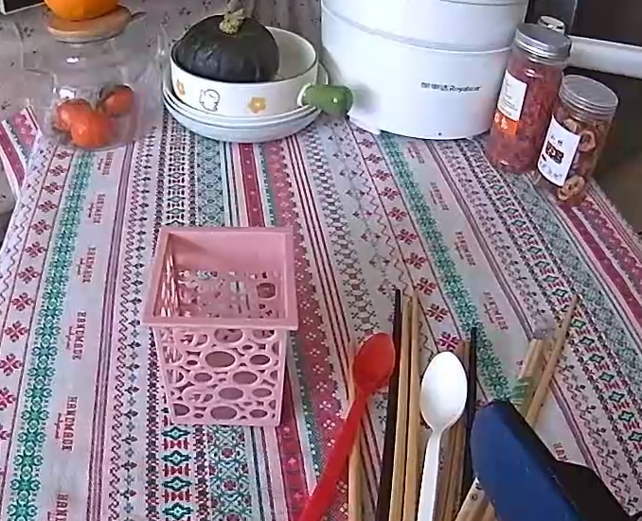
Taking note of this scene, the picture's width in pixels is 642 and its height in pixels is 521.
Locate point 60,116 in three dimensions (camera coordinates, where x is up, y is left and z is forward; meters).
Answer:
(0.147, 0.262, 0.537)

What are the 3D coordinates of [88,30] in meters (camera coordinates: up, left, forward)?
(0.216, 0.212, 0.483)

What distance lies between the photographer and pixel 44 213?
47.1 centimetres

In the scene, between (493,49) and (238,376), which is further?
(493,49)

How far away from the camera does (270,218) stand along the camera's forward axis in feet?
1.63

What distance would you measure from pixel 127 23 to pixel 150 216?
19.9 centimetres

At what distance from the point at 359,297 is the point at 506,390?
131 mm

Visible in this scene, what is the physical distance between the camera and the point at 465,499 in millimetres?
314

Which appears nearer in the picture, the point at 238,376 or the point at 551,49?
the point at 238,376

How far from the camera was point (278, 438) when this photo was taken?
34.5cm

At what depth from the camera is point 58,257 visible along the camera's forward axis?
1.421 feet

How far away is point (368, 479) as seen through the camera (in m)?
0.33

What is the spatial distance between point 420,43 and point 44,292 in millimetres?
396

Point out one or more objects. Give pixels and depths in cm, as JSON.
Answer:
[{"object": "pink basket", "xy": [224, 323], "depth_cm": 27.8}]

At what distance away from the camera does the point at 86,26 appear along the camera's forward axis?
0.49m

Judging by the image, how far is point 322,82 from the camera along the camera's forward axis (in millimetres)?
594

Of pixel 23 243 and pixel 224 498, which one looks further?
pixel 23 243

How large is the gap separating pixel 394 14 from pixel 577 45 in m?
0.26
